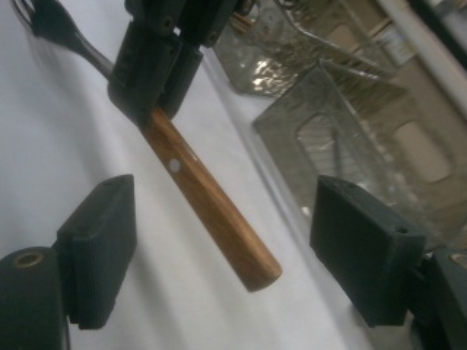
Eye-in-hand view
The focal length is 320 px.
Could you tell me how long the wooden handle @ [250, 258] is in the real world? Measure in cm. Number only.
8
